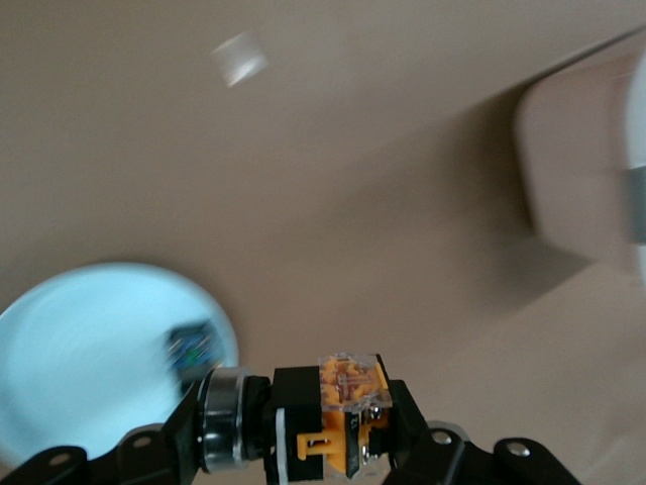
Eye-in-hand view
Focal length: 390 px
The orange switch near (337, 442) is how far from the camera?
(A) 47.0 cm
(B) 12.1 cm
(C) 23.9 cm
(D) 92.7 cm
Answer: B
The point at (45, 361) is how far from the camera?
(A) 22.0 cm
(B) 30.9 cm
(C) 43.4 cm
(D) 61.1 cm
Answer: B
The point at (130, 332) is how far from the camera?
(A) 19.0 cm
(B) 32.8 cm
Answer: B
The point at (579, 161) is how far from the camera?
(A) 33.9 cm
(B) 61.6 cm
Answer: A
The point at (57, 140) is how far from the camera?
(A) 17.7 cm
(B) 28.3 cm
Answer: B
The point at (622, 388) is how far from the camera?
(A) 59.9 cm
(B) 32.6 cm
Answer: A
